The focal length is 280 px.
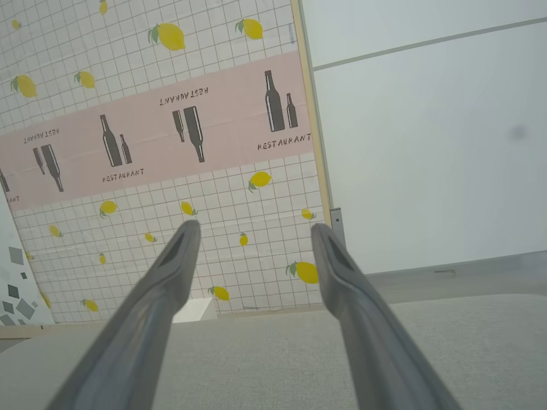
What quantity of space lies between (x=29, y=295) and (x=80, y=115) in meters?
0.865

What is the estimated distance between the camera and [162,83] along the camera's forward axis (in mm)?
895

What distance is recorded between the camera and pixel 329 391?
1.092ft

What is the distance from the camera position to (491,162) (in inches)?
39.71

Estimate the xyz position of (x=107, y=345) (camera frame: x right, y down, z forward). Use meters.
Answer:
(-0.037, 0.031, 0.059)

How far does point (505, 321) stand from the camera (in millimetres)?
413

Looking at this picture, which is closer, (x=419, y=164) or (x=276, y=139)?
(x=276, y=139)

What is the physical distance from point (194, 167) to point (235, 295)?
1.618 ft

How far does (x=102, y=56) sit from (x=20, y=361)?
0.913 meters

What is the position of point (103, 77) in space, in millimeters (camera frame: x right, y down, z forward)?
(-583, -440, 904)

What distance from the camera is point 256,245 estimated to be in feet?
3.237

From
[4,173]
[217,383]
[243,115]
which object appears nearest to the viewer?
[217,383]

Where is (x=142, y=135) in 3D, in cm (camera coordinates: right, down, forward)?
(-45.5, -24.2, 93.7)

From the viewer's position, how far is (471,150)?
1006mm

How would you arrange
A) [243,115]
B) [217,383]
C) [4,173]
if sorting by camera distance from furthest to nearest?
1. [4,173]
2. [243,115]
3. [217,383]

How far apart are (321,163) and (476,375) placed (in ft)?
2.188

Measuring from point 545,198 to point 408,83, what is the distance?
2.014ft

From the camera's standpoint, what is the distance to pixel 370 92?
99.0cm

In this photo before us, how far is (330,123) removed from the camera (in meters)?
1.022

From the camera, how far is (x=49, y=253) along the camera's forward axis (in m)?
1.085

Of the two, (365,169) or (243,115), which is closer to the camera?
(243,115)

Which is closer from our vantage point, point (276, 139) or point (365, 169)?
point (276, 139)

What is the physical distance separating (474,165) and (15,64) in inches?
66.14
